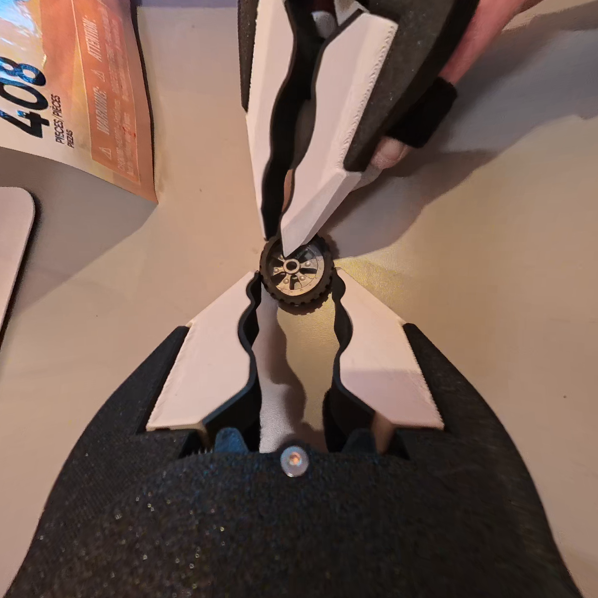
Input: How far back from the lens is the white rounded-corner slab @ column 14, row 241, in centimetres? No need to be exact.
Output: 20 cm
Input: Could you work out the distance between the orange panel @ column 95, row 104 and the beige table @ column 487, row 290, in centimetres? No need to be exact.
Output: 26 cm
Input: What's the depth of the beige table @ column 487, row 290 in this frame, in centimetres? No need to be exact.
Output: 14 cm
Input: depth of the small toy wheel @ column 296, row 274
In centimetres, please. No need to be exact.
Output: 15 cm
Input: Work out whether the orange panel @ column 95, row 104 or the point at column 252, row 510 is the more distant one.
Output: the orange panel @ column 95, row 104
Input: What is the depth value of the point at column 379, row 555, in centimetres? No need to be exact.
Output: 4 cm
